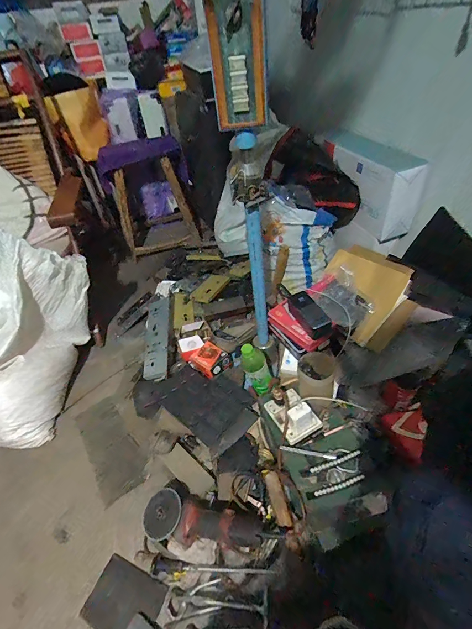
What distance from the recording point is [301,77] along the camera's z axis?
0.852 meters

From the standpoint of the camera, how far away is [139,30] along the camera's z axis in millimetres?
1262

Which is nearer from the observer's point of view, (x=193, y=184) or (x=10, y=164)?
(x=10, y=164)

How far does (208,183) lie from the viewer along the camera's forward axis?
4.499 feet

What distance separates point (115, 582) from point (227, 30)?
3.132 ft

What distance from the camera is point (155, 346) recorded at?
102.4 cm

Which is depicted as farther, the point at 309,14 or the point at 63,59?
the point at 63,59

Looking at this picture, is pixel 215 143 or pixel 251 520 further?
pixel 215 143

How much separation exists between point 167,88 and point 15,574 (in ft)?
4.978

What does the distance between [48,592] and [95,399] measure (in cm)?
44.5

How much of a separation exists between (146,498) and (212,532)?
0.665 ft

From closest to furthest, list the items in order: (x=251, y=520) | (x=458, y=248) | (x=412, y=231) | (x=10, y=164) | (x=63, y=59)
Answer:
(x=251, y=520)
(x=458, y=248)
(x=412, y=231)
(x=10, y=164)
(x=63, y=59)

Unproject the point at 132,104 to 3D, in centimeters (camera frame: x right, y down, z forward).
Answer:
(-39.6, -80.1, 122.7)

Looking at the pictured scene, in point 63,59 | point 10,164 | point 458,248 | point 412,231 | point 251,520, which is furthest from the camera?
point 63,59

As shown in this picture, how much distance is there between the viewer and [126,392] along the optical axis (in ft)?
3.139

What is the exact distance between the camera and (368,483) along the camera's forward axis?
0.574 metres

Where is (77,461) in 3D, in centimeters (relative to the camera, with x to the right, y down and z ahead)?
(-41.2, 38.0, 83.2)

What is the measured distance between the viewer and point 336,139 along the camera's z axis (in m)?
0.827

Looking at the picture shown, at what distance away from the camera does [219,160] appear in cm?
127.9

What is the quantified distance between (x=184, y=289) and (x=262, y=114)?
744 mm

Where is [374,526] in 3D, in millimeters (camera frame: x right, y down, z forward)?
(228, 350, 530)

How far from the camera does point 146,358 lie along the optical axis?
100.9 centimetres

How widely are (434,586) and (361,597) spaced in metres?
0.115
